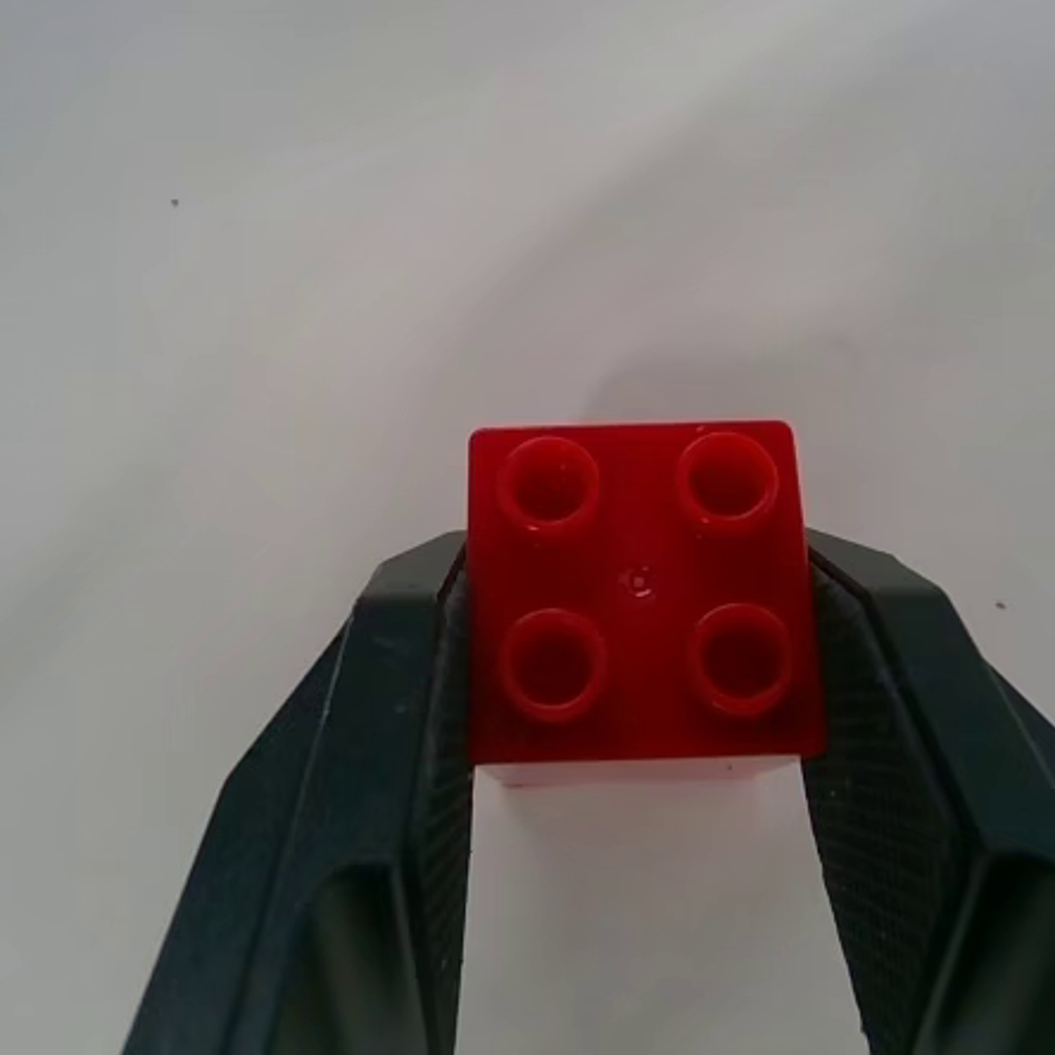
What would you say the width of the red cube is? Roughly is fine.
3 cm
What's the z-distance of the red cube from the camera? Roughly is fine.
8 cm
